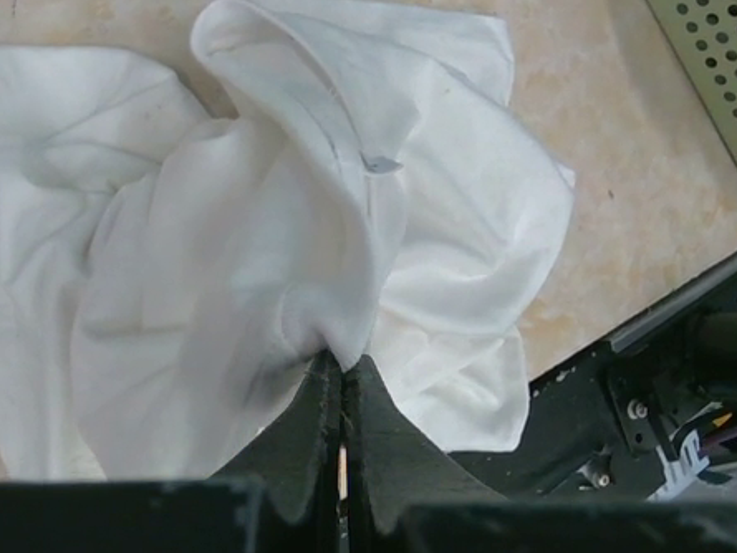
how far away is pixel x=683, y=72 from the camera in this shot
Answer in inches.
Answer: ~19.4 inches.
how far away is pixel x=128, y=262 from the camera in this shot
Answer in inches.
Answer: ~9.8 inches.
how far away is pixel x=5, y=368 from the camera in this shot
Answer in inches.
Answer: ~10.2 inches.
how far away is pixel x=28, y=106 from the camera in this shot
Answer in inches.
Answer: ~11.0 inches.
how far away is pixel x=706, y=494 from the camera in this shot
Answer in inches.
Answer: ~19.2 inches.
